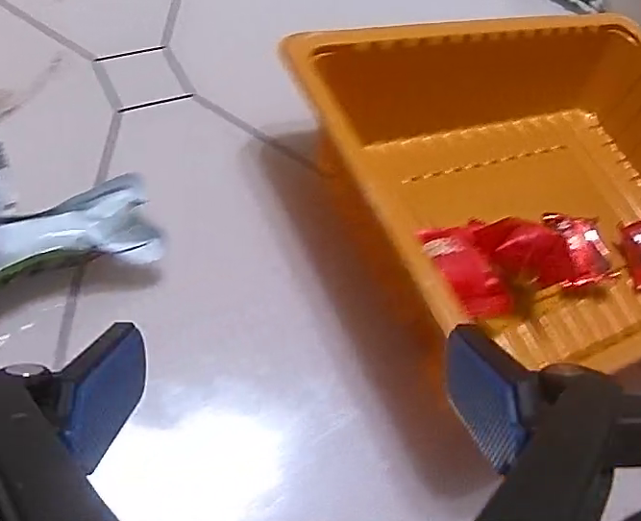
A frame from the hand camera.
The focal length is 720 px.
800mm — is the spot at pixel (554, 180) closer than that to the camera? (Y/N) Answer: Y
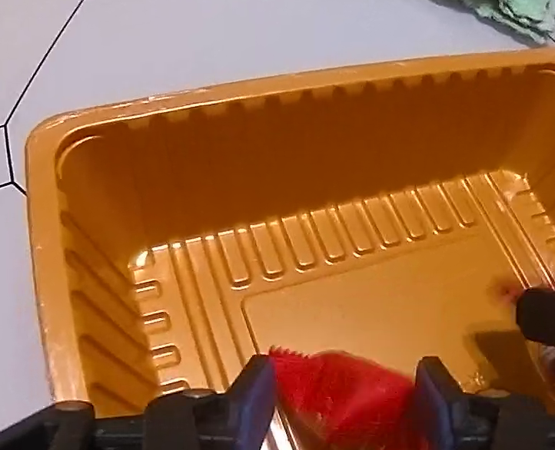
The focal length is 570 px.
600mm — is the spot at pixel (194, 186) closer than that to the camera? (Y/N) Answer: Y
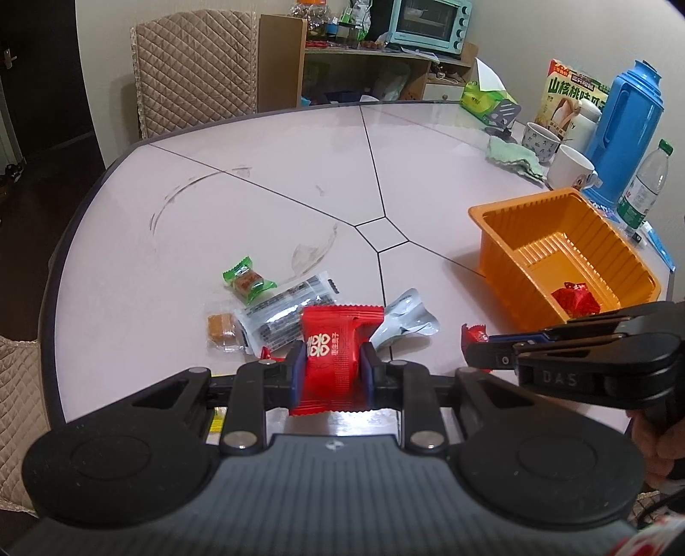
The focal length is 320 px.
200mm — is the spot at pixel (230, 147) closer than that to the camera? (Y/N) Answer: N
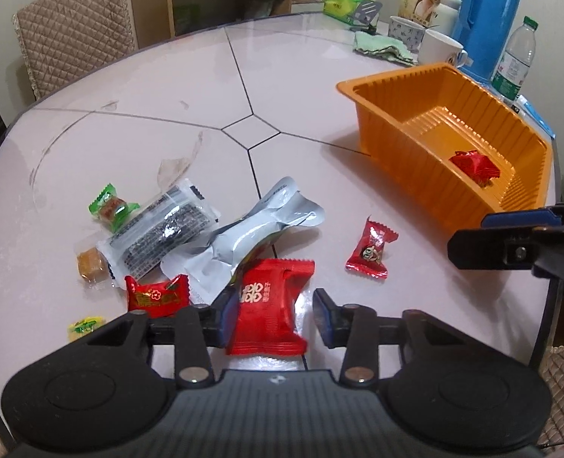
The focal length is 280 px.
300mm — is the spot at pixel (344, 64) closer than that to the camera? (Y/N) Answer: N
